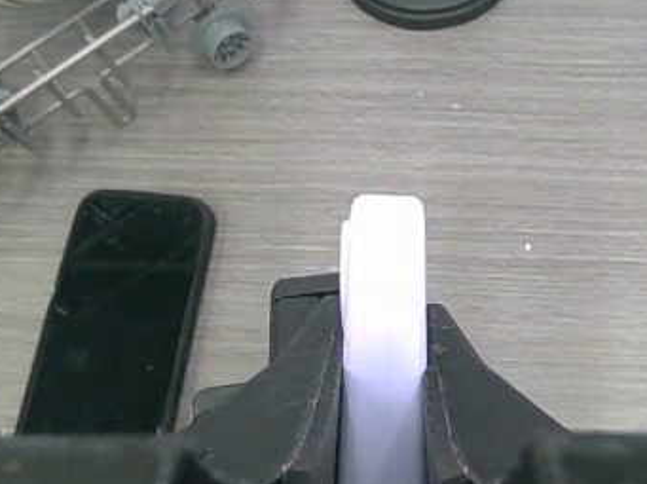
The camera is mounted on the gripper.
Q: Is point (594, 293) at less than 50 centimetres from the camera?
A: Yes
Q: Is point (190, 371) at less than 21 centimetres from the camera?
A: No
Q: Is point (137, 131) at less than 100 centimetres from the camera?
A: Yes
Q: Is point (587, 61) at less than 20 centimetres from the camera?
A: No
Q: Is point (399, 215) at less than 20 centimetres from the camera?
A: Yes
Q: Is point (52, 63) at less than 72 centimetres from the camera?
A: Yes
